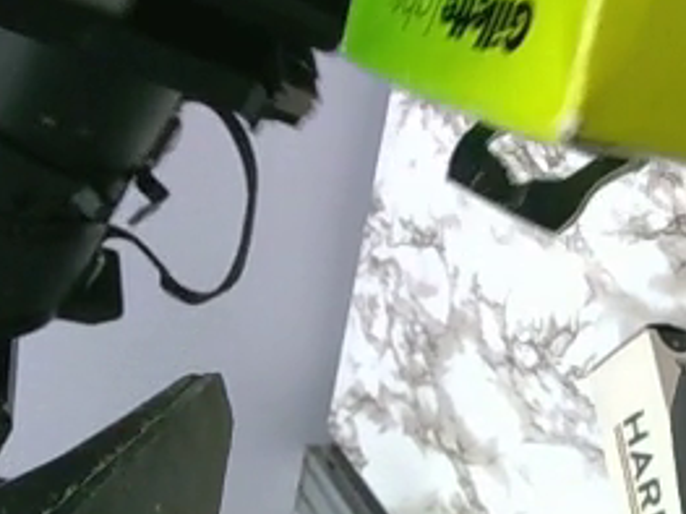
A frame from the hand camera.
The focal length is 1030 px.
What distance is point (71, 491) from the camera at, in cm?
10 centimetres

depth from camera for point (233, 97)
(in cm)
24 centimetres

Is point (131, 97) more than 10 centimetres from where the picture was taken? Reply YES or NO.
YES

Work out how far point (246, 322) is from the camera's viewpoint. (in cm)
100 centimetres

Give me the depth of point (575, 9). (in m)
0.12 metres

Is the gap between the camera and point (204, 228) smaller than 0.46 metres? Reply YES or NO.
NO

